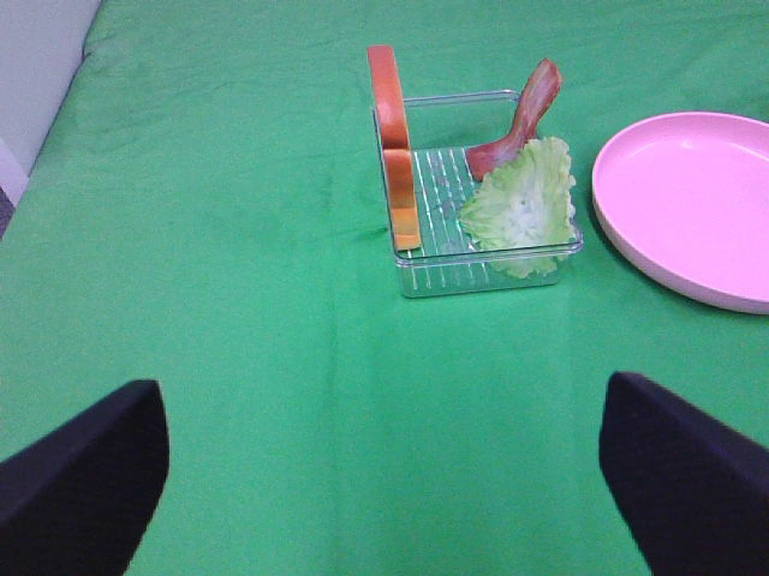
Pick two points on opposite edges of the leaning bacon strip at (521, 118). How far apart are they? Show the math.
Physical size ~ 10.9 cm
Opposite edges: (475, 176), (559, 73)
Size in the image = sqrt((559 - 475)**2 + (176 - 73)**2) = 133 px
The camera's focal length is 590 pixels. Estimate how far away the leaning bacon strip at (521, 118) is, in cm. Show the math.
Depth = focal length * physical size / size in the image = 590 * 10.9 / 133 = 48.4 cm
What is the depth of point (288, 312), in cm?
43.5
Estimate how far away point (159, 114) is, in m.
0.597
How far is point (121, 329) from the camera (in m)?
0.429
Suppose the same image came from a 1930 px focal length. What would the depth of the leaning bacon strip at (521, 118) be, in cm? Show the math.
Depth = focal length * physical size / size in the image = 1930 * 10.9 / 133 = 158.2 cm
